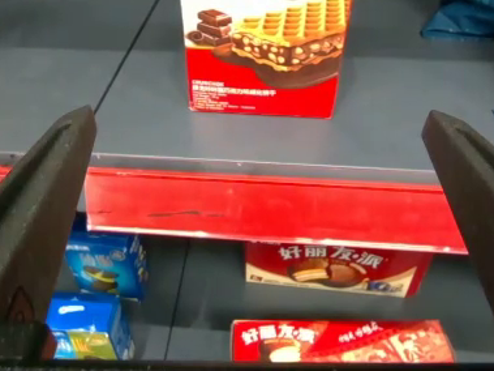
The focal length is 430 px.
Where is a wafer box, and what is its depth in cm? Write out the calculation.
Position in the image: (266, 7)
Edge pixels: (181, 9), (349, 9)
Span in pixels = 349 − 181 = 168 px
True span ≈ 10.8 cm
Depth = focal length × true span / span in pixels = 430 × 10.8 / 168 = 27.6 cm
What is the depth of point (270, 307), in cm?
63.4
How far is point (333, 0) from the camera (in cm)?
26.8
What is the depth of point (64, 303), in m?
0.499
